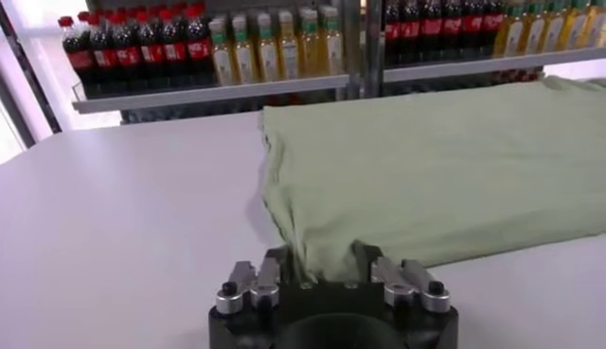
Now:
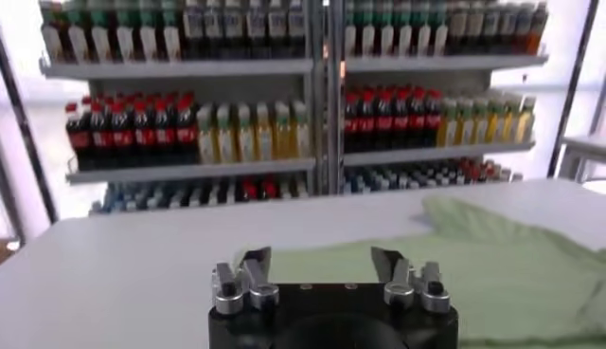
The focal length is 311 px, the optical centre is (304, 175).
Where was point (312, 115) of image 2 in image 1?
[342, 22]
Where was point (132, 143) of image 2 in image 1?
[138, 62]
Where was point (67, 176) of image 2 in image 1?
[74, 104]
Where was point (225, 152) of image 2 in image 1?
[245, 69]
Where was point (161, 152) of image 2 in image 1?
[172, 71]
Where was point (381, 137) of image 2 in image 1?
[427, 46]
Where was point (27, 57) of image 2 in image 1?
out of view
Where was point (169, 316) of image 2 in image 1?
[185, 233]
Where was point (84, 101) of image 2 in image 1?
[81, 17]
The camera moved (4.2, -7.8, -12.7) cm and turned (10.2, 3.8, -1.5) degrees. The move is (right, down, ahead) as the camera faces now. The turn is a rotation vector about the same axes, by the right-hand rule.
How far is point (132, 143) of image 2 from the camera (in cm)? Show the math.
In image 1: (138, 62)
Lens distortion: small
Without the rotation = (138, 62) rotated by (-10.2, -3.8, 1.5) degrees = (122, 114)
Parallax in y = 114 - 143 = -29 px
Pixels from centre = 114 - 175 = -61 px
Depth = (focal length * move down - pixels from centre * move ahead) / parallax = (311 * (-7.8) - (-61) * (-12.7)) / (-29) = (-2425.8 - 774.7) / (-29) = -3200.5 / (-29) = 110.4 cm
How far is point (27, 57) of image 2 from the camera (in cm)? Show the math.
In image 1: out of view, so can't triangulate
Depth by eye: about 145.3 cm
